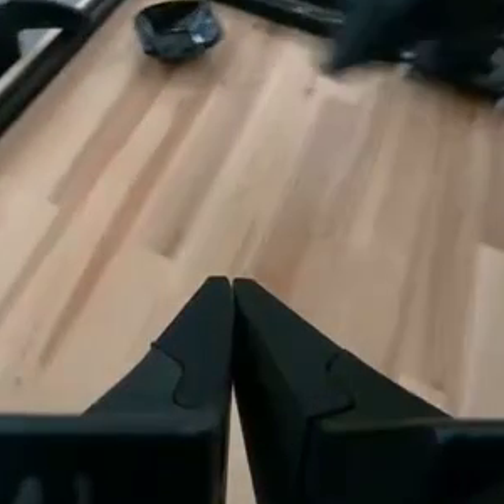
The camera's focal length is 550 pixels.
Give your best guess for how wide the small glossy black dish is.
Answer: Roughly 8.4 centimetres
